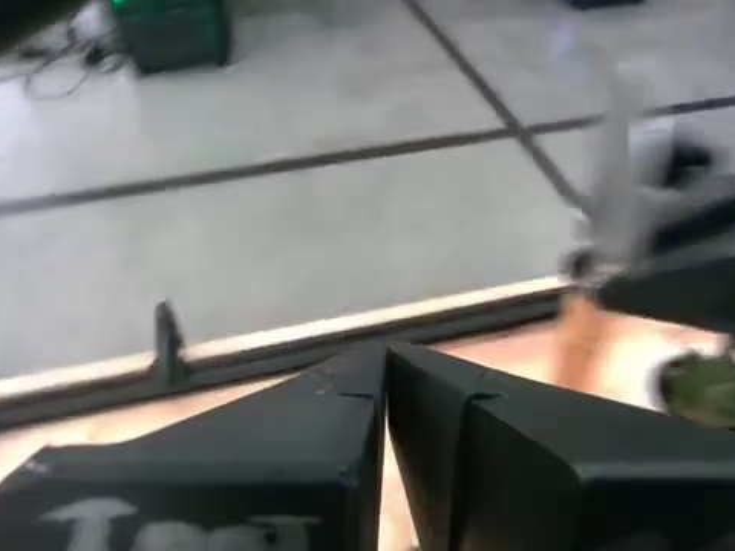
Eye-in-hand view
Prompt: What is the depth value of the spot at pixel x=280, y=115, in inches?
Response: roughly 88.5 inches

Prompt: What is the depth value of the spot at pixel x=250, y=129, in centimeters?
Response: roughly 217.1 centimeters

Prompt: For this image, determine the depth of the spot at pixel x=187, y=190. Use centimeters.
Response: roughly 191.3 centimeters

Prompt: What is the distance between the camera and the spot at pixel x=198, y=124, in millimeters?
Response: roughly 2186 millimeters

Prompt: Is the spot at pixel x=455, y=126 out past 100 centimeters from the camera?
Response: yes

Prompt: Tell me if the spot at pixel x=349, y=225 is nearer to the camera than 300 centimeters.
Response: yes

